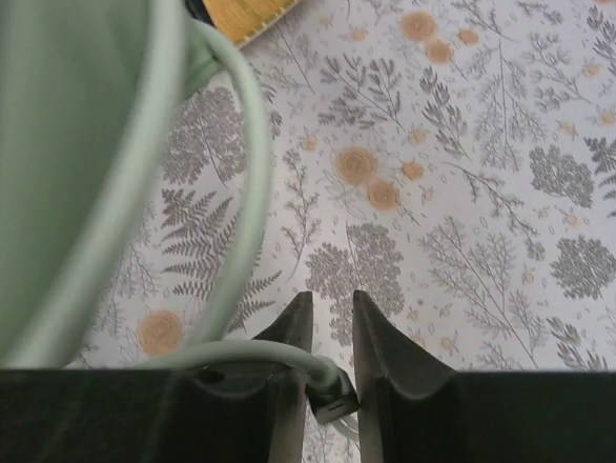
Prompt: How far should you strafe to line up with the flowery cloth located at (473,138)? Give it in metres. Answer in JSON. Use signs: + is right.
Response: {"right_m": 0.136}

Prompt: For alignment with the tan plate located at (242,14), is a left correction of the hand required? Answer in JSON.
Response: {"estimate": true}

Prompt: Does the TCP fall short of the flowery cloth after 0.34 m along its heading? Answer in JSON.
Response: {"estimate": false}

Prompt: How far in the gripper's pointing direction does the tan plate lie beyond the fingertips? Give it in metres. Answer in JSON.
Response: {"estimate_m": 0.399}

